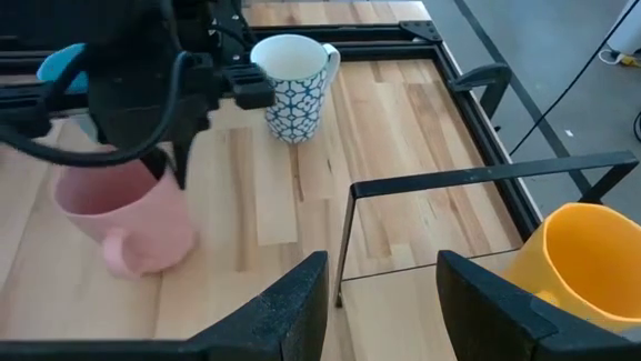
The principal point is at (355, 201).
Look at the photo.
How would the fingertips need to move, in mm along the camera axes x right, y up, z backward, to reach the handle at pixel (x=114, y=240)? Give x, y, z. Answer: (-196, -12, -166)
